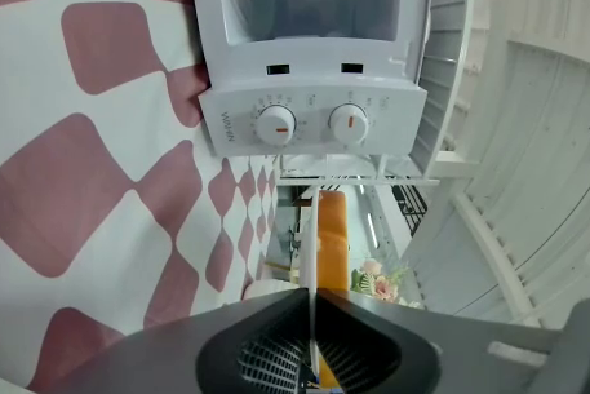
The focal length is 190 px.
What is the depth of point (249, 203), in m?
0.395
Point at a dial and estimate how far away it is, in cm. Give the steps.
Location: (276, 123)
Edge pixels: (262, 112), (289, 139)
Span in the image = sqrt((289 - 262)^2 + (139 - 112)^2) = 38 px
True span: about 3.8 cm
Depth = focal length * true span / span in the image = 190 * 3.8 / 38 = 19.0 cm
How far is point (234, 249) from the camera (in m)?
0.315
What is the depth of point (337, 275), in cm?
11.9
